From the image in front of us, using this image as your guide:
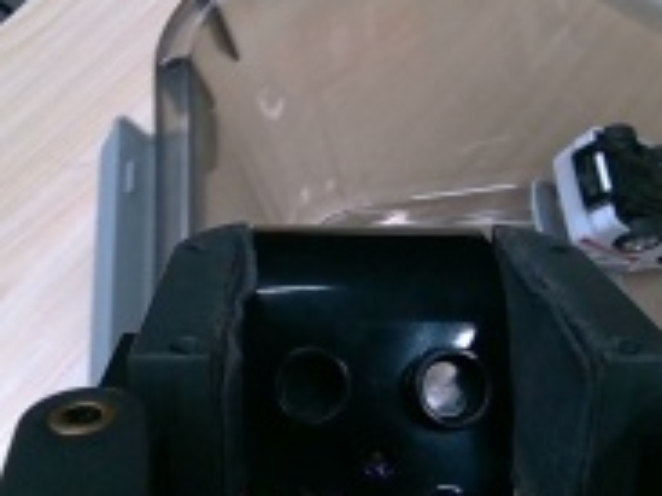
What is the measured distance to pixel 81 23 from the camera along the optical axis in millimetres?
390

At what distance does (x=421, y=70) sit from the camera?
0.917 feet

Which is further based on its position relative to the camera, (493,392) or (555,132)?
(555,132)

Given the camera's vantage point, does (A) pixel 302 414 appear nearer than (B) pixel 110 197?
Yes

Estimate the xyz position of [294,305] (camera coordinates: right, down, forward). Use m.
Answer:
(-0.004, 0.007, 0.095)

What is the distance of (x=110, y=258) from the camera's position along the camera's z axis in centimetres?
21.0

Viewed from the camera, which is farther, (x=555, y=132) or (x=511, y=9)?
(x=555, y=132)

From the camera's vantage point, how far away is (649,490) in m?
0.076

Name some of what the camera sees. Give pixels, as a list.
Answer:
- clear bin [620,38]

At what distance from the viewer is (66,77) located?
0.378 m

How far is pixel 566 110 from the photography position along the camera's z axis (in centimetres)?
34.1

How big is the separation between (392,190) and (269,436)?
0.809 feet

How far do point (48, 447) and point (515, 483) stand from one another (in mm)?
54

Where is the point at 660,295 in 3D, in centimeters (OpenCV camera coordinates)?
(12.5, 1.8, 30.3)

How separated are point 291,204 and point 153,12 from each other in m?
0.142

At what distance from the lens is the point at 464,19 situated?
25.8 centimetres

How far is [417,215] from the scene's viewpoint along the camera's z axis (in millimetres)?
325
